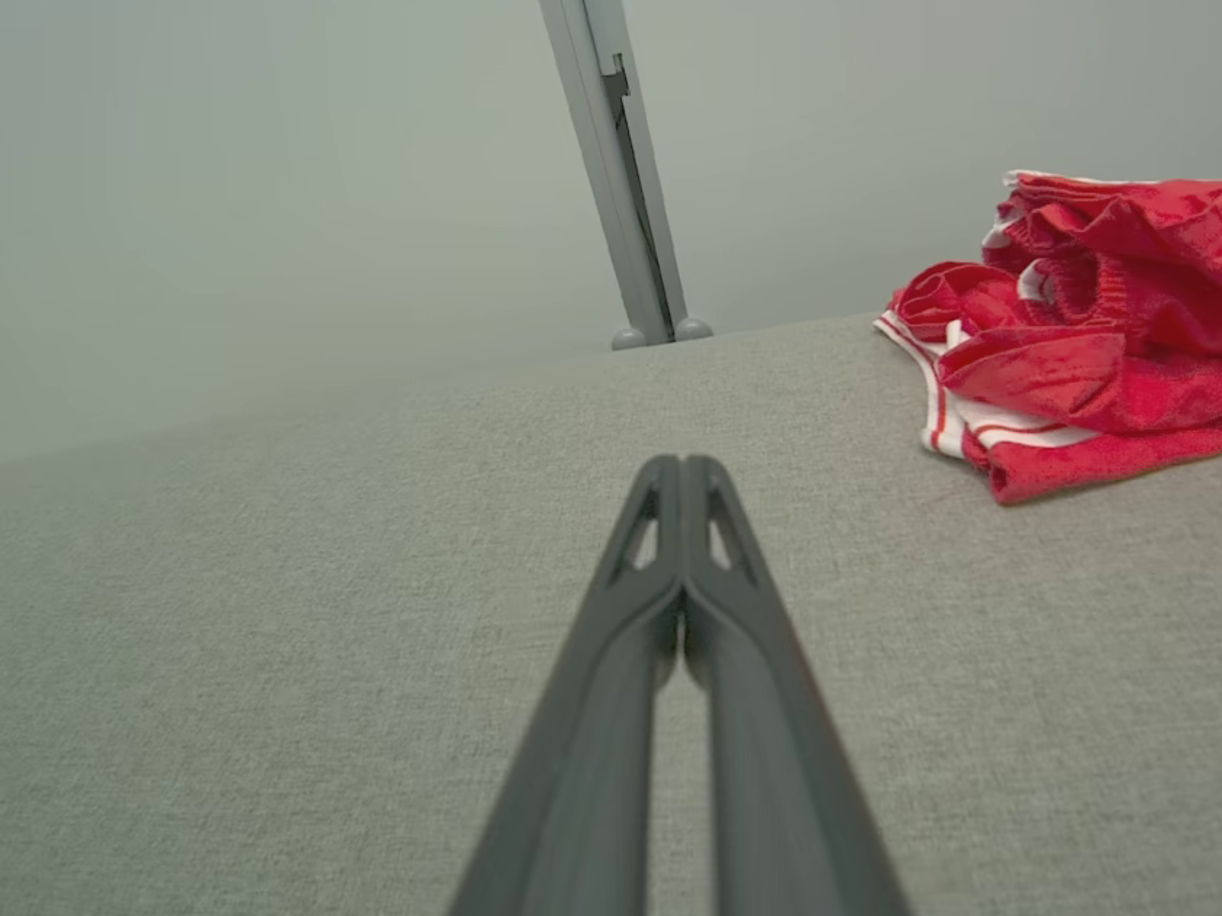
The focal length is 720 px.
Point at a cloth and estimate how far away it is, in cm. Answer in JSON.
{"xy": [1166, 323], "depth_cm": 28.2}
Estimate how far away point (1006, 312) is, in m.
0.344
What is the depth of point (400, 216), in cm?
70.8
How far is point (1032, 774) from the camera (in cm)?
19.0
